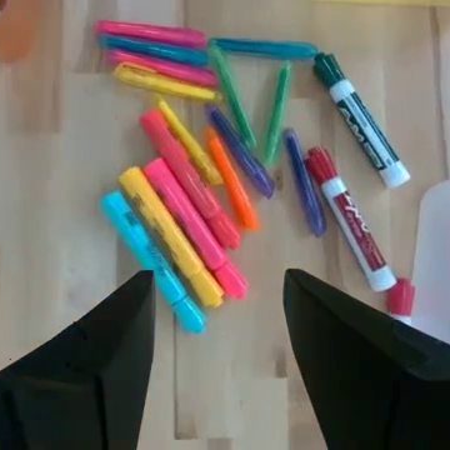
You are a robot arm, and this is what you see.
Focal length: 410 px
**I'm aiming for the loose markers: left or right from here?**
left

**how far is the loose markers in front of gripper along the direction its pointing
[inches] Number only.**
7.1

